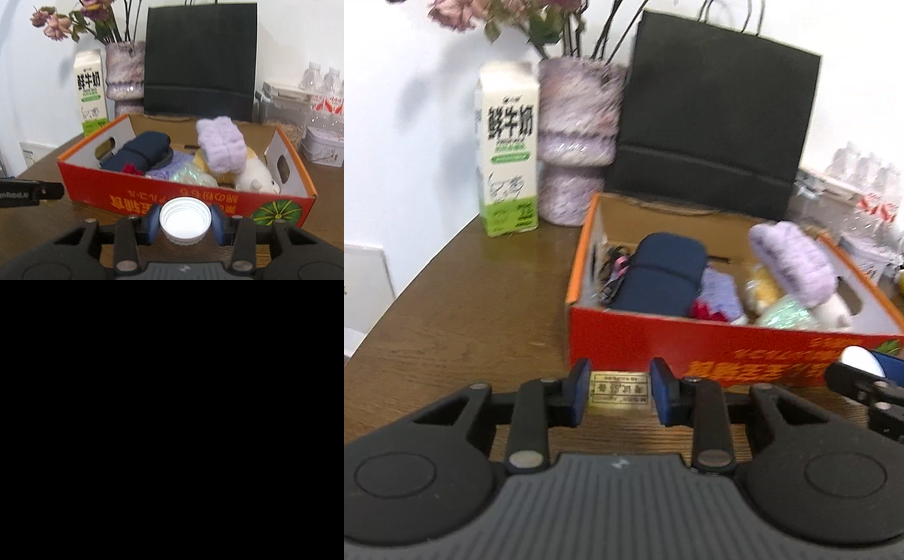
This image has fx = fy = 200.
Q: Let me know whether the tin at (326, 147) is farther from the camera than 60 cm.
A: no
Q: Let me know whether pixel (265, 199) is farther from the camera than 7 cm.
A: yes
Q: Let me know whether the plush toy at (256, 177) is farther from the camera than 10 cm.
A: yes
